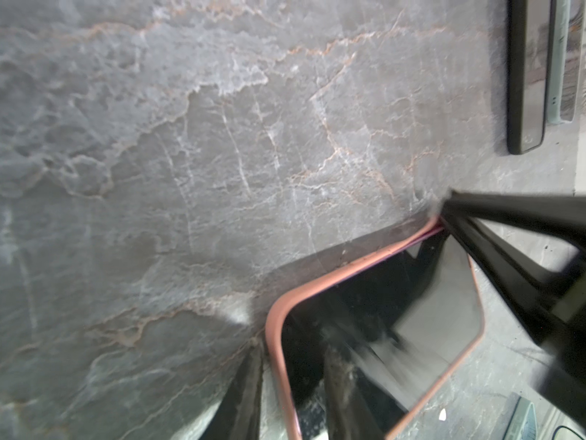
direct distance point column 207, row 68–point column 252, row 260 (cm): 6
point column 92, row 175 distance from lens (cm): 7
viewer distance to the pink phone case @ column 276, row 323 (cm): 10
point column 257, row 186 depth (cm): 9
distance from camera to point column 177, row 337 (cm): 8
measured depth of point column 244, row 180 (cm): 9
